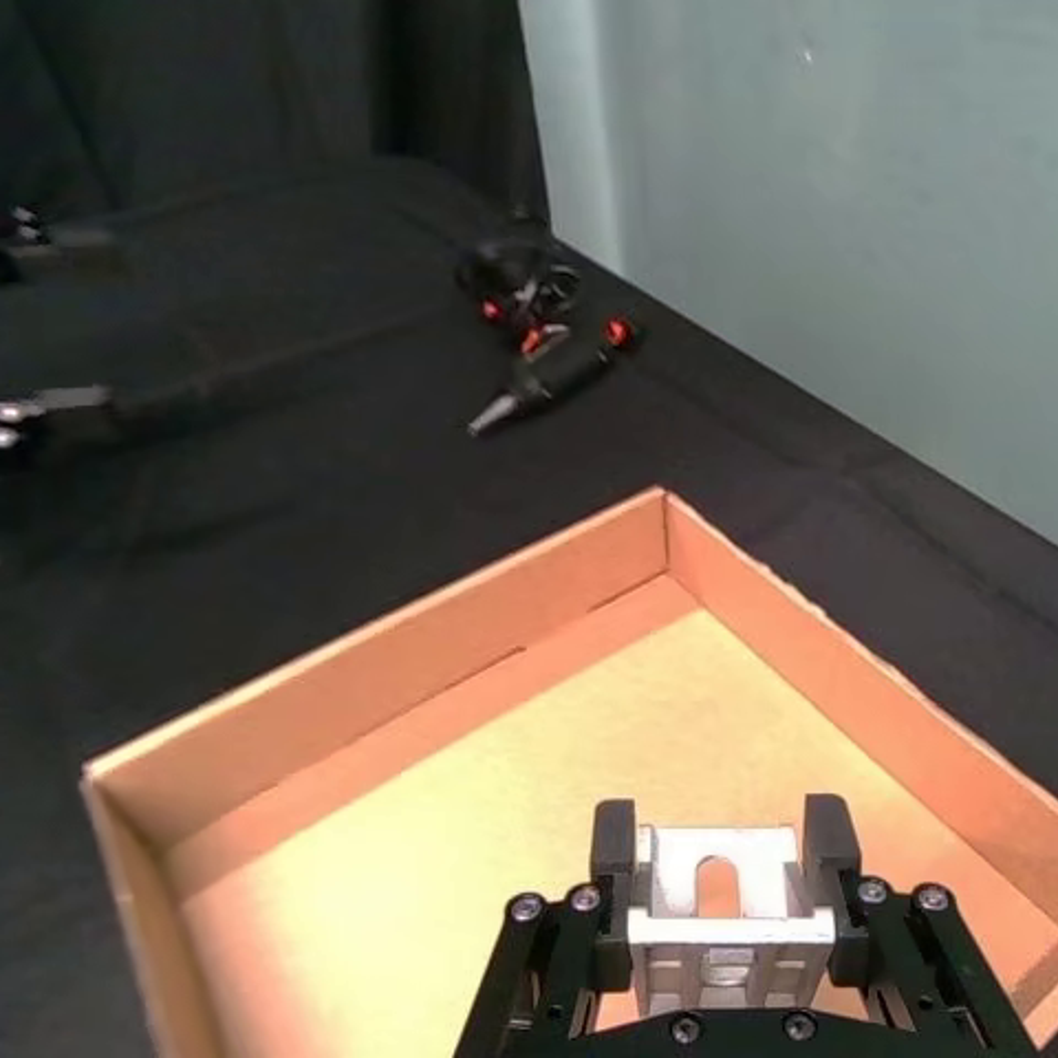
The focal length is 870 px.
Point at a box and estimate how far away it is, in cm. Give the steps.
Pixel: (320, 838)
Endpoints: (84, 784), (1005, 764)
Size in pixels = sqrt((1005 - 84)^2 + (784 - 764)^2) = 921 px
Actual size: about 25.0 cm
Depth = focal length * actual size / size in pixels = 870 * 25.0 / 921 = 23.6 cm
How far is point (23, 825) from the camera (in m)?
0.269
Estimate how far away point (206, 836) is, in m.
0.262
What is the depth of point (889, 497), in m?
0.375
